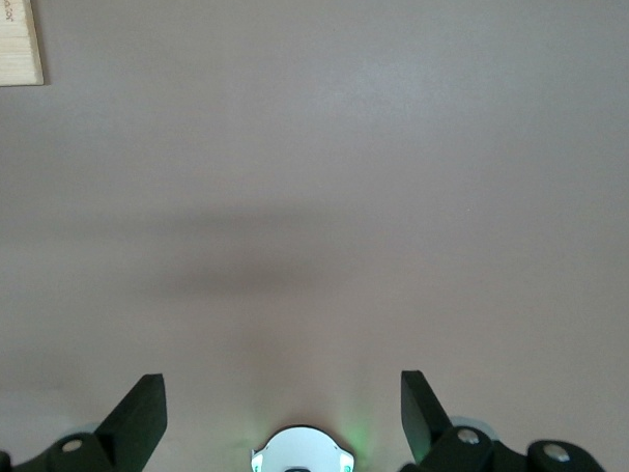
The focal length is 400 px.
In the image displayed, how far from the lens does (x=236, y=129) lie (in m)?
0.607

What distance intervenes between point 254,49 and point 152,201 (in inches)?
11.14

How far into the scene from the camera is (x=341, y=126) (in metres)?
0.601

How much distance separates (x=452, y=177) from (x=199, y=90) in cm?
40.5

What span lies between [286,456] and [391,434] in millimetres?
193

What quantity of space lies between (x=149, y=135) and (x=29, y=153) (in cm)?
19.9

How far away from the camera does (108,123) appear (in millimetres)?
610

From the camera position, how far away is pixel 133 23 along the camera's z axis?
22.62 inches

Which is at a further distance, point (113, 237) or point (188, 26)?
point (113, 237)

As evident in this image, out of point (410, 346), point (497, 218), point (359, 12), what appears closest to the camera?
point (359, 12)

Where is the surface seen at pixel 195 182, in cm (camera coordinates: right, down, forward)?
(-18.7, -8.5, 62.8)

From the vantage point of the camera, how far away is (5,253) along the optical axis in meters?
0.666

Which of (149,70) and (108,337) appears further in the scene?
(108,337)

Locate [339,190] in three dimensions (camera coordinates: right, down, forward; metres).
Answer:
(0.038, -0.071, 0.624)

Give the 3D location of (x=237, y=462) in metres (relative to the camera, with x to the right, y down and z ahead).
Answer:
(-0.145, 0.427, 0.754)

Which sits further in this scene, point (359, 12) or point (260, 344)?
point (260, 344)

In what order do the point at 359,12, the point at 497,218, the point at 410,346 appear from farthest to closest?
the point at 410,346
the point at 497,218
the point at 359,12

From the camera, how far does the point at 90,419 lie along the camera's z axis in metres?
0.742

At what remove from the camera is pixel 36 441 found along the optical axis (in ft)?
2.483

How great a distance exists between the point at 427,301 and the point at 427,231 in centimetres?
11.8

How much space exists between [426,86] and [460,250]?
258mm

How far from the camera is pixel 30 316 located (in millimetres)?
694

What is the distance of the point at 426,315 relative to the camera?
670 mm
